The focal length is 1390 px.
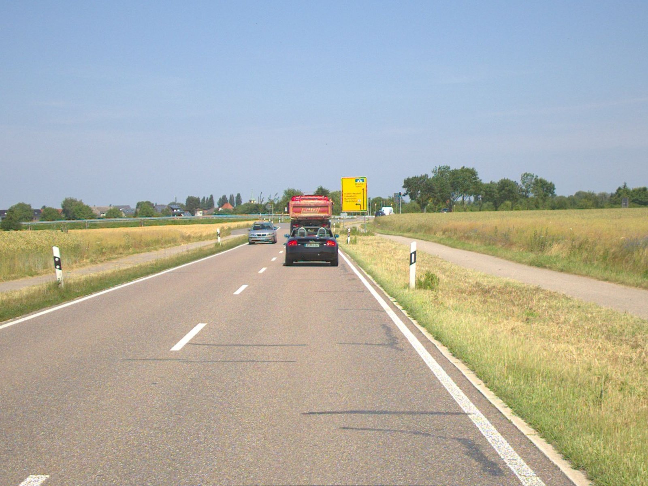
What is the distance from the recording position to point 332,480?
26.8ft

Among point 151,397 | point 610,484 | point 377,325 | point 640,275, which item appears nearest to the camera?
point 610,484

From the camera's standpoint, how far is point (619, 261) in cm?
4168

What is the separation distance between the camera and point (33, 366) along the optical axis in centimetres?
1434

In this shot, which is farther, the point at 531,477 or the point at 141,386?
the point at 141,386

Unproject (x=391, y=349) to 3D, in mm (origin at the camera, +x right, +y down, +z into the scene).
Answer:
(794, 1243, 16296)

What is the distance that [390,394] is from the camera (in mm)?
12116

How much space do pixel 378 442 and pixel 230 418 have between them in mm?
1566

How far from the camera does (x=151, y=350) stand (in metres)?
15.8

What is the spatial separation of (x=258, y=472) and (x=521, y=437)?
230 cm

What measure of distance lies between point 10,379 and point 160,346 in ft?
11.4

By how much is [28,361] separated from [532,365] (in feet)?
17.5

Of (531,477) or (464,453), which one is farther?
(464,453)

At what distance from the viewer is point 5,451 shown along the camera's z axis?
903 centimetres

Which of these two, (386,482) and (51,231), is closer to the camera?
(386,482)

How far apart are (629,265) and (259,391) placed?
95.7 ft

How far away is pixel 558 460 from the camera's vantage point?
887 cm

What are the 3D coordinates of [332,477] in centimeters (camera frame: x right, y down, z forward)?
(5, 137, 819)

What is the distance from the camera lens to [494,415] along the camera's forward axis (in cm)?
1097

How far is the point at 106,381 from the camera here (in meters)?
13.0

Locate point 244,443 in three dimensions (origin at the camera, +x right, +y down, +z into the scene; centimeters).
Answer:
(-54, 135, 943)

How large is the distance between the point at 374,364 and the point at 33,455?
20.4 ft

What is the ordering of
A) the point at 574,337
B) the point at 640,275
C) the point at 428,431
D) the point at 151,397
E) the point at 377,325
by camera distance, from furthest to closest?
the point at 640,275 → the point at 377,325 → the point at 574,337 → the point at 151,397 → the point at 428,431
